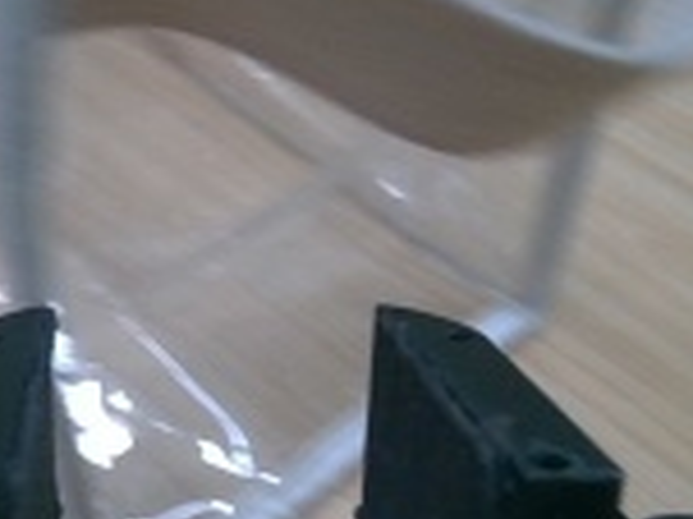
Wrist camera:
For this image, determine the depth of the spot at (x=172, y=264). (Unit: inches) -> Approx. 11.2 in
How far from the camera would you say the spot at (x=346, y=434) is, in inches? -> Approx. 9.9 in
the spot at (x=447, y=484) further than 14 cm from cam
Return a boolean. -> False
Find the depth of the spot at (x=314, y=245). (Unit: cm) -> Approx. 30.6 cm
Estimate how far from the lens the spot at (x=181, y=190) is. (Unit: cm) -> Approx. 30.9 cm
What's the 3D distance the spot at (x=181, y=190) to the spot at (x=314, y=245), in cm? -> Approx. 4.4 cm
